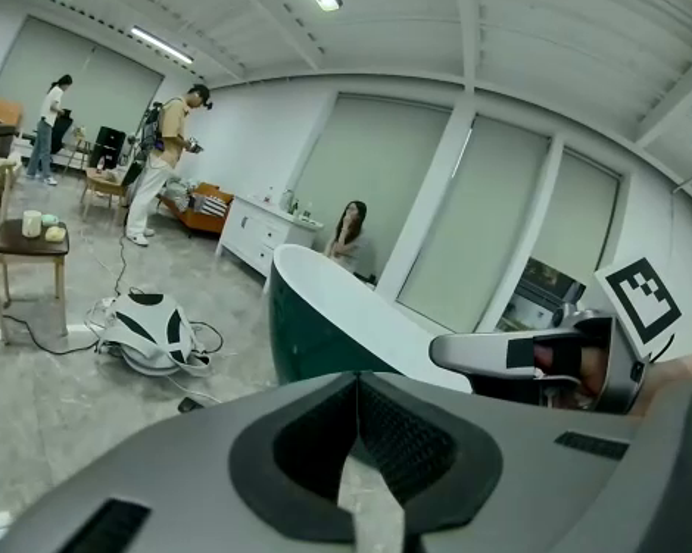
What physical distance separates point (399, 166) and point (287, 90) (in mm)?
2275

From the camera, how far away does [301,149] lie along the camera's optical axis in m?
2.535

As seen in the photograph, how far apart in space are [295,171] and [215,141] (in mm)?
2210

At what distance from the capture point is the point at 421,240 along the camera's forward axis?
1983 mm

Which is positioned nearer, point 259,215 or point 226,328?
point 226,328

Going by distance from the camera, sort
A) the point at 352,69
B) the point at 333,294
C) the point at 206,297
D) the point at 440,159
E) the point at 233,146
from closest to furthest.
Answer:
the point at 333,294 → the point at 206,297 → the point at 440,159 → the point at 352,69 → the point at 233,146

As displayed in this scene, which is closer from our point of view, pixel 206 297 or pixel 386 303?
pixel 386 303

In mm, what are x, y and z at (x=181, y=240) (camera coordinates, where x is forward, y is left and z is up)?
(2418, 2054, 427)

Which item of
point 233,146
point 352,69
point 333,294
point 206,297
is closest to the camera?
point 333,294

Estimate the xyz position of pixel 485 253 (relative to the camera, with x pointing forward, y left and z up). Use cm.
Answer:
(179.6, -126.0, 19.7)

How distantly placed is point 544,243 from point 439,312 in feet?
3.860

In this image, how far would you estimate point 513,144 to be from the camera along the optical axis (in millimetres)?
1624

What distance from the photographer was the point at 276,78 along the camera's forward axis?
2.796m

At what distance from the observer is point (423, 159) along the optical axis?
2038 mm

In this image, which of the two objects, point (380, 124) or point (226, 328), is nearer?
point (226, 328)

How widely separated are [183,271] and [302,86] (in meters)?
2.957

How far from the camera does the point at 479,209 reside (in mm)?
1805

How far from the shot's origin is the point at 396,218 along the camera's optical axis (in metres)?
2.171

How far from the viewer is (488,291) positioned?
179.3 cm

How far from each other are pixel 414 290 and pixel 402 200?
36.20 inches

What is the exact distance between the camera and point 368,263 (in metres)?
2.299

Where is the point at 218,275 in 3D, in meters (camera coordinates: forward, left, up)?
(2.022, 1.244, -0.003)

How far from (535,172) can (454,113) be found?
99.4 centimetres
